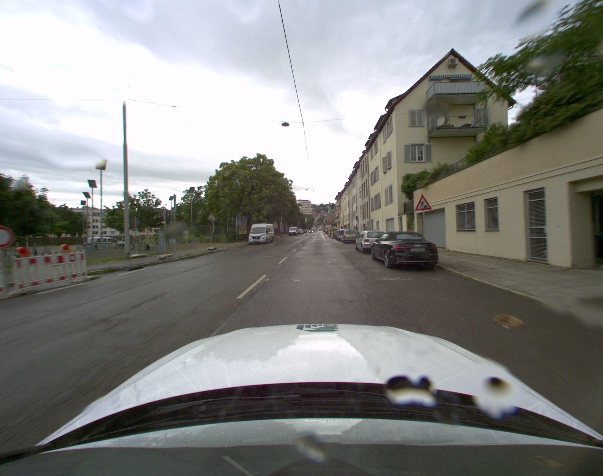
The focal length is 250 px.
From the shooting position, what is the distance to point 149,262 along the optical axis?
1348cm

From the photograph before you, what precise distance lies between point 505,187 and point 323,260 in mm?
8083

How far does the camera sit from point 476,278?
717 cm

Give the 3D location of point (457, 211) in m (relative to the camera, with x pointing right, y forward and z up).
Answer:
(8.43, 13.27, 1.44)

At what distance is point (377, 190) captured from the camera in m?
31.3

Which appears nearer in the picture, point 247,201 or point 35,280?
point 35,280

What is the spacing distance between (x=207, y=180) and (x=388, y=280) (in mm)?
35318

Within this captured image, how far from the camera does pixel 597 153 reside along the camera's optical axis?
6274 mm

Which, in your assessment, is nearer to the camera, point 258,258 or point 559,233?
point 559,233

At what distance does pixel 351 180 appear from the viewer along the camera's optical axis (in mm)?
57607

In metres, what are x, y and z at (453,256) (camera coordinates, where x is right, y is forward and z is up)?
(6.95, 11.31, -0.81)

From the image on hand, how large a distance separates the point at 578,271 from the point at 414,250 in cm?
423

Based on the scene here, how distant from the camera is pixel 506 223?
962 cm

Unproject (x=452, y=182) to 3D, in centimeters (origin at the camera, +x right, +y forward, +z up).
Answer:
(831, 1351, 301)

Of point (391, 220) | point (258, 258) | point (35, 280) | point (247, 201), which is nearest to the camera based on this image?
point (35, 280)

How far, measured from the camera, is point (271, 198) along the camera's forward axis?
118 ft

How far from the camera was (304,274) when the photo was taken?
842cm

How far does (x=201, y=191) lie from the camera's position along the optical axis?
243 feet

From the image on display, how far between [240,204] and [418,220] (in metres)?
27.5

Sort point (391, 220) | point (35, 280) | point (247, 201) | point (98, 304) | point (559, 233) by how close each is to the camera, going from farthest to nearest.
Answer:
point (247, 201) > point (391, 220) > point (35, 280) > point (559, 233) > point (98, 304)

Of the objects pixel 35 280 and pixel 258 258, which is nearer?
pixel 35 280

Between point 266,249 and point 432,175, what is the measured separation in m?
13.4

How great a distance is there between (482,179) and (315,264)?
331 inches
